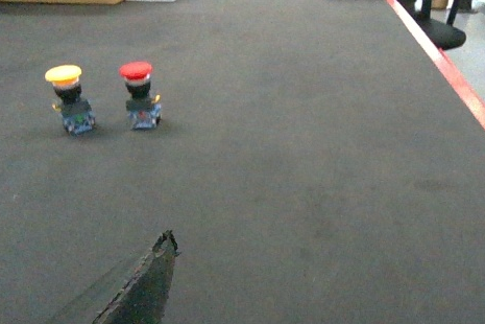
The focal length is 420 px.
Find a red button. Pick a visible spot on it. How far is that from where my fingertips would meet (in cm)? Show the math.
Where the fingertips would meet: pixel (341, 244), depth ≈ 10.1 cm
Red button: pixel (135, 71), depth ≈ 49.4 cm
Ahead = object depth - fingertip depth = 49.4 - 10.1 = 39.3 cm
Right of the fingertips ≈ -20.8 cm
Down from the fingertips ≈ -11.5 cm
Total distance = √(ahead² + right² + down²) = √(39.3² + (-20.8)² + (-11.5)²) = 45.9 cm
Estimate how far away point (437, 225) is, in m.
0.39
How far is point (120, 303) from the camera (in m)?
0.08
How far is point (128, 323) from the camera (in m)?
0.08
